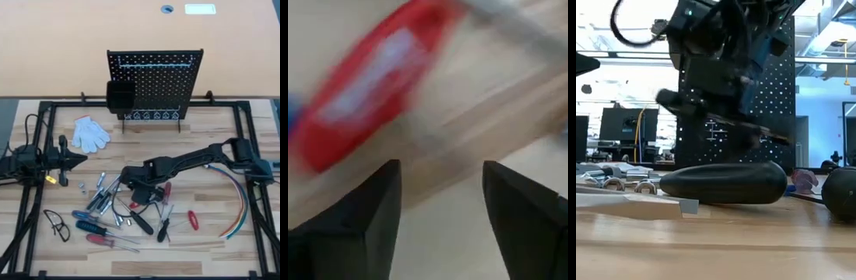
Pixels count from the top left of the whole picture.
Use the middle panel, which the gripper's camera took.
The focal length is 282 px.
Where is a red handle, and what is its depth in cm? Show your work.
Pixel: (370, 81)
Opposite edges: (347, 55), (404, 109)
Size in the image = √((404 − 347)² + (109 − 55)²) = 79 px
Real size ≈ 2.8 cm
Distance = focal length × real size ÷ size in the image = 282 × 2.8 ÷ 79 = 10.0 cm
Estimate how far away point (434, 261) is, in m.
0.123
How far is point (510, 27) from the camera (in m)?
0.121
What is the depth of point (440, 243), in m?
0.123
